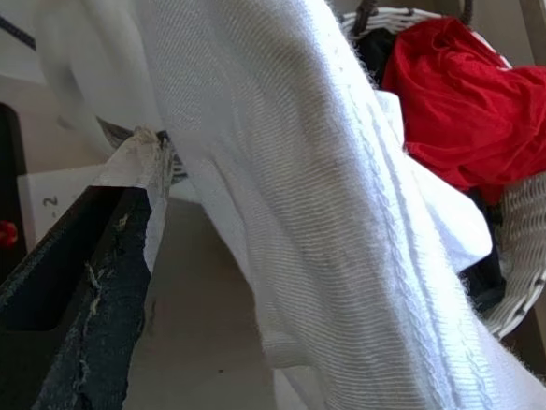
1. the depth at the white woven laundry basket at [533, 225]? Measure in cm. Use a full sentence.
From the lens, the white woven laundry basket at [533, 225] is about 67.8 cm away.
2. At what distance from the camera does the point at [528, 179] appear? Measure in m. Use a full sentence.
The point at [528, 179] is at a depth of 0.683 m.
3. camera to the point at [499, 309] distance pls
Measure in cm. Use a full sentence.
The point at [499, 309] has a depth from the camera of 63.7 cm.
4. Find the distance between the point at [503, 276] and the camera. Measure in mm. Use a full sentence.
In camera coordinates, the point at [503, 276] has a depth of 677 mm.
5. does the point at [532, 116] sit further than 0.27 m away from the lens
Yep.
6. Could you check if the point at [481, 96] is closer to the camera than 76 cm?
Yep.
